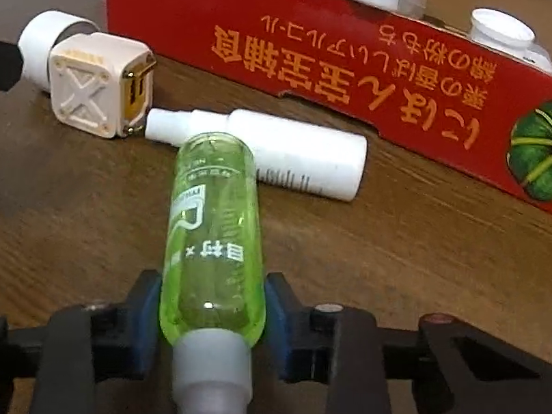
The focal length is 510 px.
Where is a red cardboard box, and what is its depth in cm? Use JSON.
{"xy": [266, 21], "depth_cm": 26.2}
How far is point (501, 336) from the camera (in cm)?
16.6
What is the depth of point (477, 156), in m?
0.233
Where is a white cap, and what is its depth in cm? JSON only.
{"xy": [212, 372], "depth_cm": 10.8}
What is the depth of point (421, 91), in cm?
23.4
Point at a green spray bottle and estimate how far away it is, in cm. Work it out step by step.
Location: (212, 280)
Endpoints: (163, 278), (262, 278)
Size in the image = 262 - 163 = 99 px
True size: about 2.7 cm
Depth = focal length * true size / size in the image = 510 * 2.7 / 99 = 13.9 cm
